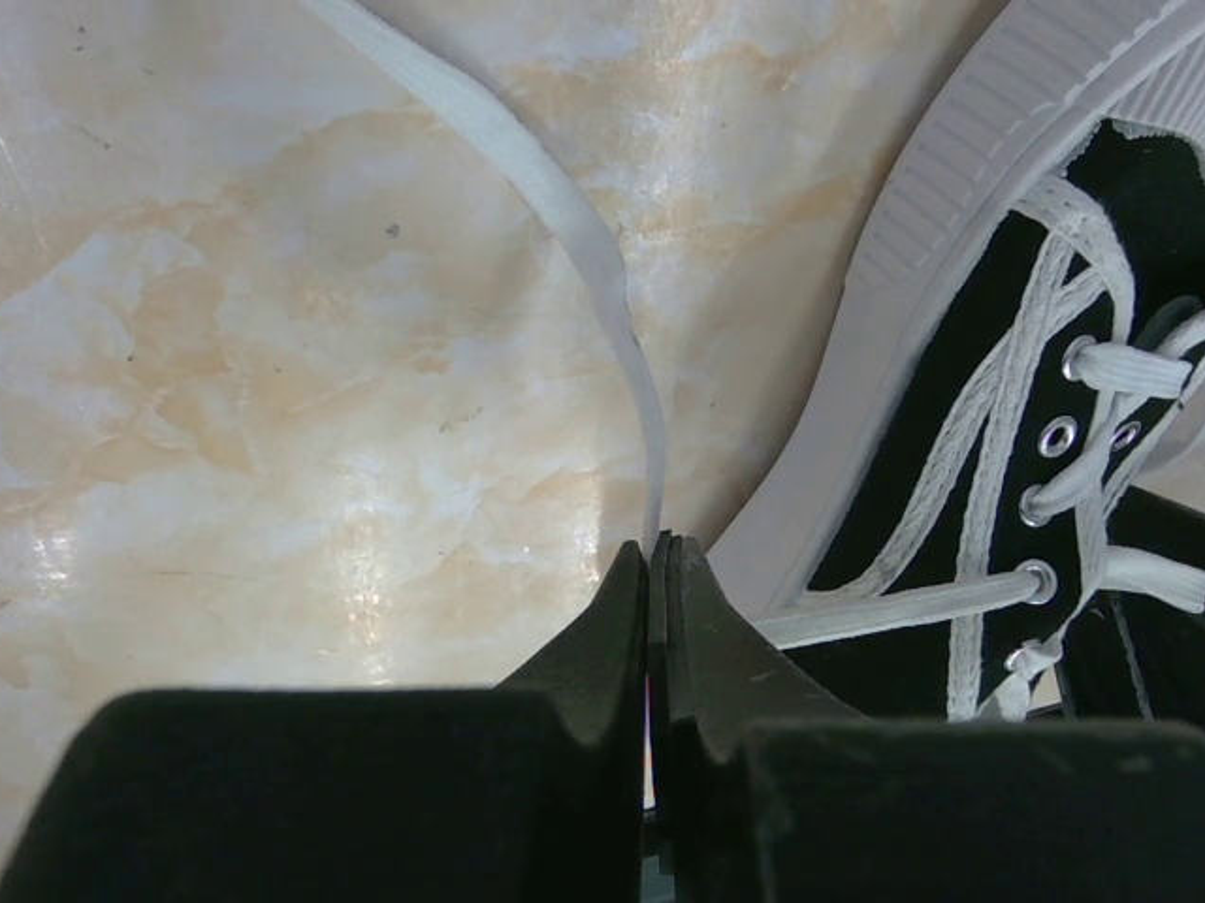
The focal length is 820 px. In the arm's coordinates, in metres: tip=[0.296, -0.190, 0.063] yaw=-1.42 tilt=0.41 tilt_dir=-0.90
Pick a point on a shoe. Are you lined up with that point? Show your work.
Shoe: at (1123, 164)
Going straight down, the gripper lands at: (587, 410)
Gap right in the picture ~ 0.085 m
Gap up in the picture ~ 0.061 m
Picture right, in the arm's axes = (cos(yaw), sin(yaw)) = (cos(-1.42), sin(-1.42)) = (0.150, -0.989)
Picture up, in the arm's axes = (-sin(yaw), cos(yaw)) = (0.989, 0.150)
Move = gap right * picture right + gap up * picture up = 0.085 * (0.150, -0.989) + 0.061 * (0.989, 0.150) = (0.073, -0.075) m
New position = tip + move = (0.296, -0.190) + (0.073, -0.075) = (0.369, -0.265) m
Distance to move = sqrt(0.073**2 + (-0.075)**2) = 0.105 m
Lined up (within 0.02 m)? 0.105 >= 0.02, so no
